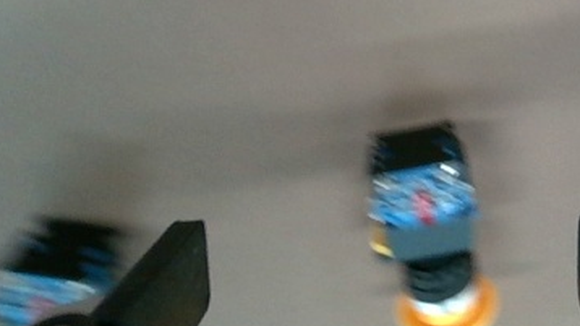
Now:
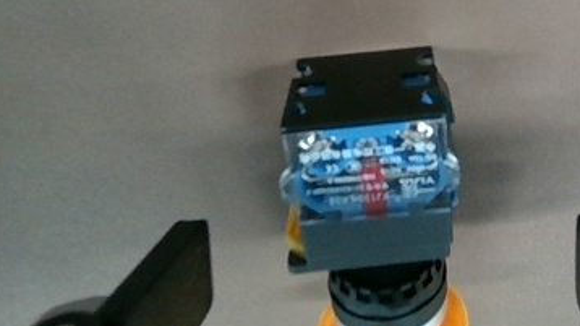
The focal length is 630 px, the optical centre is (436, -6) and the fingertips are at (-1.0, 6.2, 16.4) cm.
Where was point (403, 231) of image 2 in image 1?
[443, 233]
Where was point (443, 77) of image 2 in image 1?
[459, 138]
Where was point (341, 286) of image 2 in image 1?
[408, 271]
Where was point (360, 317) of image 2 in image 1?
[421, 290]
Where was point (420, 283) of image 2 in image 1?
[457, 267]
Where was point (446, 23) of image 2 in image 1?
[459, 104]
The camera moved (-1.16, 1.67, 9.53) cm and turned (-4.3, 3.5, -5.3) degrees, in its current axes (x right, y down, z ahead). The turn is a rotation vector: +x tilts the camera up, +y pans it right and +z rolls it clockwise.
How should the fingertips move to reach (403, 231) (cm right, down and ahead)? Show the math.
Same point in image 1: (443, 233)
Lens distortion: small
With the camera's turn undone = (443, 233) rotated by (4.3, -3.5, 5.3) degrees = (385, 179)
Disparity in y = 179 - 231 = -52 px
Pixels from centre = 179 - (-6) = 185 px
Depth = (focal length * move down - pixels from centre * move ahead) / disparity = (630 * 1.67 - 185 * 9.53) / (-52) = (1052.1 - 1763.05) / (-52) = -710.95 / (-52) = 13.7 cm
Right of the camera = (x - centre x) * depth / focal length = (403 - 436) * 13.7 / 630 = -0.7 cm
Down from the camera = (y - centre y) * depth / focal length = (231 - (-6)) * 13.7 / 630 = 5.2 cm
From the fingertips = (right, down, depth) - fingertips = (-0.7, 5.2, 13.7) - (-1.0, 6.2, 16.4) = (0.3, -1.0, -2.7) cm
Between the fingers? maybe
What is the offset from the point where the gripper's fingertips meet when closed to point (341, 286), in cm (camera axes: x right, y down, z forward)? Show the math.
Same point in image 1: (408, 271)
Lens distortion: small
With the camera's turn undone = (408, 271) rotated by (4.3, -3.5, 5.3) degrees = (348, 212)
Disparity in y = 212 - 286 = -74 px
Pixels from centre = 212 - (-6) = 218 px
Depth = (focal length * move down - pixels from centre * move ahead) / disparity = (630 * 1.67 - 218 * 9.53) / (-74) = (1052.1 - 2077.54) / (-74) = -1025.44 / (-74) = 13.9 cm
Right of the camera = (x - centre x) * depth / focal length = (341 - 436) * 13.9 / 630 = -2.1 cm
Down from the camera = (y - centre y) * depth / focal length = (286 - (-6)) * 13.9 / 630 = 6.4 cm
From the fingertips = (right, down, depth) - fingertips = (-2.1, 6.4, 13.9) - (-1.0, 6.2, 16.4) = (-1.1, 0.2, -2.5) cm
Between the fingers? maybe
